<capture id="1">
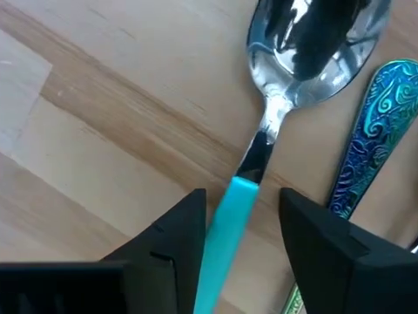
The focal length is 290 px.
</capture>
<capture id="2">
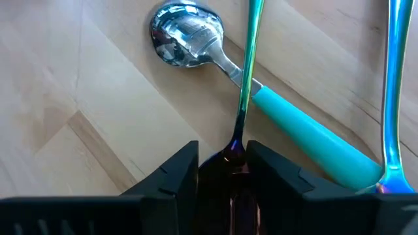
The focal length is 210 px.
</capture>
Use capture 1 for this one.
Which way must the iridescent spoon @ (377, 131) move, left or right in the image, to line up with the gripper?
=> left
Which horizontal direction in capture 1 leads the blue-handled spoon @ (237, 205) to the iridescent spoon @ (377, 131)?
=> right
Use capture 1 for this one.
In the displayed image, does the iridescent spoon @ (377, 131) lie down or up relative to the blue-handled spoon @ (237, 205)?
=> up
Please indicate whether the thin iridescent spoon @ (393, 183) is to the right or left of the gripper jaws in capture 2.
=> right
